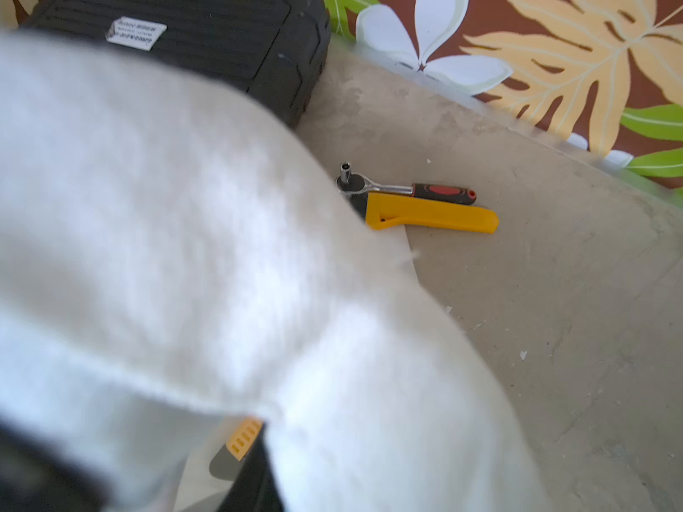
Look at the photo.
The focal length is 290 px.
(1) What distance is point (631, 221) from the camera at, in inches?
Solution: 12.6 in.
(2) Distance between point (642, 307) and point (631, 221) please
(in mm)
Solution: 88 mm.
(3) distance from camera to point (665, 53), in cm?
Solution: 28.2 cm.
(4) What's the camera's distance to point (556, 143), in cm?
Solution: 37.3 cm.
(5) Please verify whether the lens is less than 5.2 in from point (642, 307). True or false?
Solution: False.
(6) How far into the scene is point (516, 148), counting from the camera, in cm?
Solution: 35.5 cm.
